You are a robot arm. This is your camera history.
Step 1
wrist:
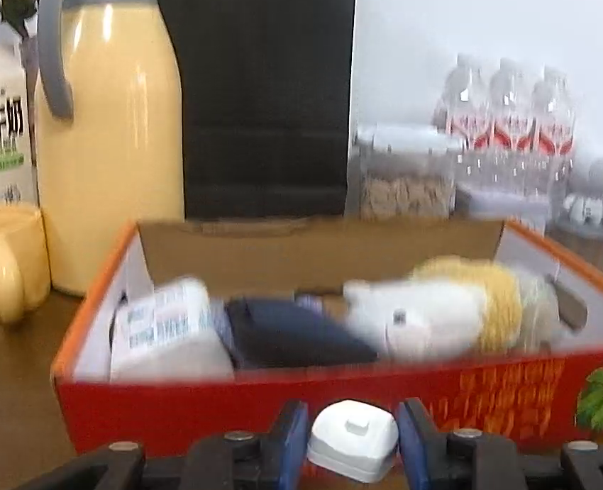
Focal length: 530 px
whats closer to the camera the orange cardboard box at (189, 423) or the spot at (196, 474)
spot at (196, 474)

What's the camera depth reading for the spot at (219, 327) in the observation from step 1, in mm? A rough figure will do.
283

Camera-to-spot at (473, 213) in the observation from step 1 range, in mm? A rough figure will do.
592

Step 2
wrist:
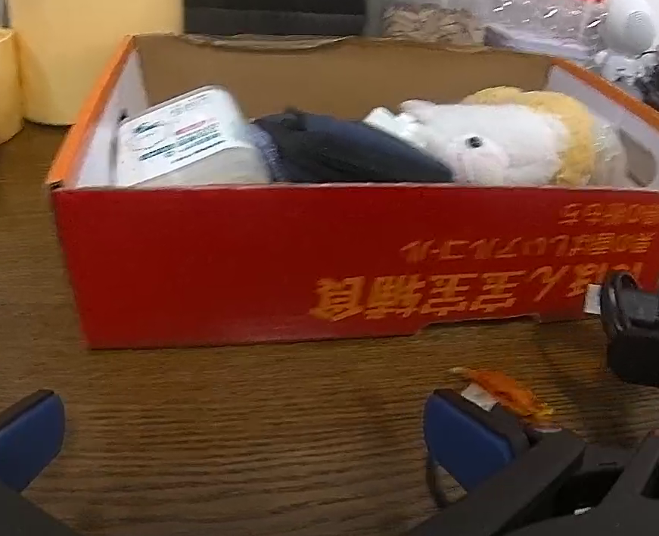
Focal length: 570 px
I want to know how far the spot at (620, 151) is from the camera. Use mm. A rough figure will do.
314

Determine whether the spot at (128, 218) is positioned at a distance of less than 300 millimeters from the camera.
Yes

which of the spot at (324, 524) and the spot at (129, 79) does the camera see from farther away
spot at (129, 79)

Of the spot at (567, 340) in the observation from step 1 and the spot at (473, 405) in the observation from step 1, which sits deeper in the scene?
spot at (567, 340) in the observation from step 1

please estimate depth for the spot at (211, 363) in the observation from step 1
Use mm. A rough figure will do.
263

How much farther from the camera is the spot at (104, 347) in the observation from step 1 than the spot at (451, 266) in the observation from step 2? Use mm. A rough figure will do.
69

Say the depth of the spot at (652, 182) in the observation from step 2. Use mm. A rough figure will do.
314

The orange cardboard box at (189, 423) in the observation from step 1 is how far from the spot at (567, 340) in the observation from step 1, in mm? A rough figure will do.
278

